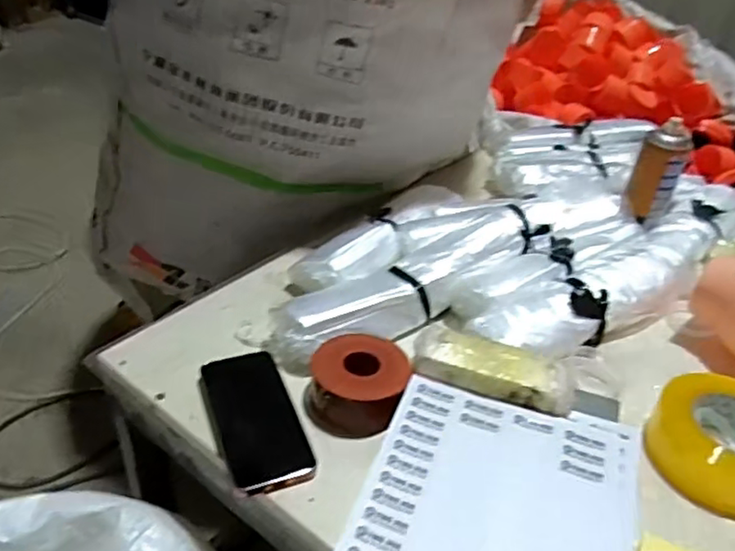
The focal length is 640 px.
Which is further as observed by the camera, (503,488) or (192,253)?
(192,253)

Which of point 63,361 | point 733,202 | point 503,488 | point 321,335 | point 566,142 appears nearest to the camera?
point 503,488

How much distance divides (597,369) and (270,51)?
55.9cm

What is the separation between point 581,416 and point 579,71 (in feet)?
4.442

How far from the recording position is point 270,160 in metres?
0.900

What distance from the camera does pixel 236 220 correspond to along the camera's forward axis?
38.89 inches

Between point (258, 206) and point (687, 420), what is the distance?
25.53 inches

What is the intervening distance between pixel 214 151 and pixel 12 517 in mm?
521

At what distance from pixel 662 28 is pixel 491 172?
130.4cm

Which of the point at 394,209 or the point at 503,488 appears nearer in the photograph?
the point at 503,488

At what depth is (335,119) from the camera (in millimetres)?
881

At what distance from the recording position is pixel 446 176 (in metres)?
1.128

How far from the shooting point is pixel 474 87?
975mm

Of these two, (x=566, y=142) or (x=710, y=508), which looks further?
(x=566, y=142)

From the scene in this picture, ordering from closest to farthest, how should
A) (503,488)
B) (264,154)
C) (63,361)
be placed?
1. (503,488)
2. (264,154)
3. (63,361)

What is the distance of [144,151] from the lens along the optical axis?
3.209 feet

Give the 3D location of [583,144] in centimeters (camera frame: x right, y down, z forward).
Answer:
(39.2, -23.9, 115.7)

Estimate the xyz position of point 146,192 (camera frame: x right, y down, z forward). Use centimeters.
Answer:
(-35.1, -13.2, 100.9)

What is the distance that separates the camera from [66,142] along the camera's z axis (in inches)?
89.32

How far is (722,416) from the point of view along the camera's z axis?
0.649 meters

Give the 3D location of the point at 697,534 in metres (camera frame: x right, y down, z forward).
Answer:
(0.289, 0.227, 0.557)

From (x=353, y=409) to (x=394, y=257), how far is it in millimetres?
256

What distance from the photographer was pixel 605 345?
2.506ft
